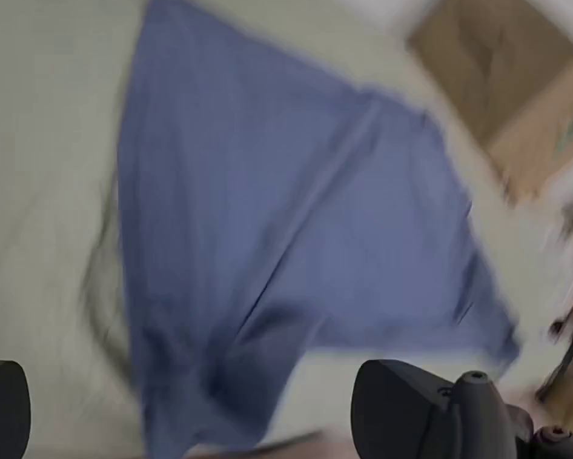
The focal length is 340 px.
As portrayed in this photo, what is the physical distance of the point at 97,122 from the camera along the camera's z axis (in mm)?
225

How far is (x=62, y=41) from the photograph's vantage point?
0.24m

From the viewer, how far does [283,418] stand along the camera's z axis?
21.8 centimetres

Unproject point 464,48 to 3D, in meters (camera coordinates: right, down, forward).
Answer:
(0.657, -0.594, 1.016)

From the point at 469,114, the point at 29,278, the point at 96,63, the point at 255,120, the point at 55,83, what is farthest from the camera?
the point at 469,114

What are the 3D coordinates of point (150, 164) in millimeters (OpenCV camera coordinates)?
(-97, -47, 232)

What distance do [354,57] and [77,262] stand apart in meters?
0.65

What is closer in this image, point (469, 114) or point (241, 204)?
point (241, 204)

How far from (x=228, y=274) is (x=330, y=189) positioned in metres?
0.15

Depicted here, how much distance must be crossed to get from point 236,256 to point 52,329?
0.13 meters

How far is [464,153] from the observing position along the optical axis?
0.83 metres

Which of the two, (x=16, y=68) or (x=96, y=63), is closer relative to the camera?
(x=16, y=68)

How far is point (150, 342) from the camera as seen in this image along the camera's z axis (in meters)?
0.18

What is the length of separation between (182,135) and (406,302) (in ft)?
0.90

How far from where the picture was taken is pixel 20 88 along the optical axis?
19.4 centimetres

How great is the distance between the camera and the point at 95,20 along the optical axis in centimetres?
27.8

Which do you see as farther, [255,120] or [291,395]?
[255,120]

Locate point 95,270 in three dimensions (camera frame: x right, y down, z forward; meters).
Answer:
(-0.111, 0.026, 0.180)

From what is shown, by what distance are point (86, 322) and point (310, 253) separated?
0.18m

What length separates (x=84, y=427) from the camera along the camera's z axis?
14.1 cm

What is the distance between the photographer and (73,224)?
0.596 ft

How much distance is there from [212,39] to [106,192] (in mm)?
252

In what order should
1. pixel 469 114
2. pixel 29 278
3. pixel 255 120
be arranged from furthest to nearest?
pixel 469 114 > pixel 255 120 > pixel 29 278
